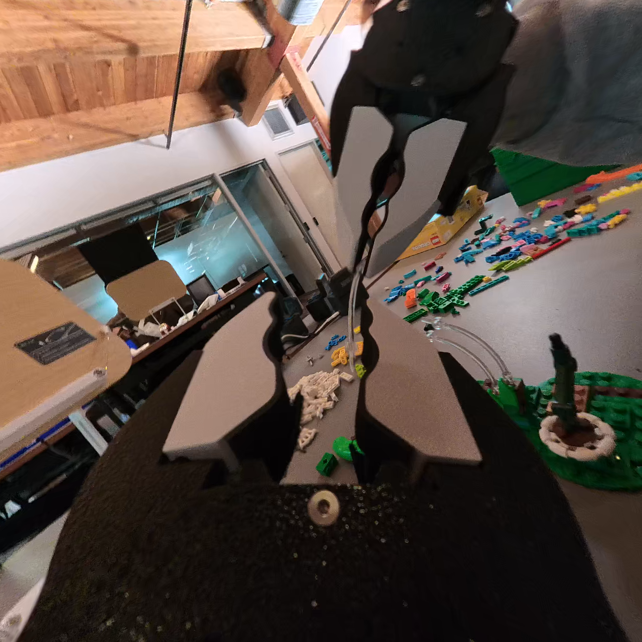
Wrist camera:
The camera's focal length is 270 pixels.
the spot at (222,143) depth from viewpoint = 409.0 centimeters
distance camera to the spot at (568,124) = 20.3 centimeters
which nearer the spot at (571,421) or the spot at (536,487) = The spot at (536,487)
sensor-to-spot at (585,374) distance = 17.5 centimeters
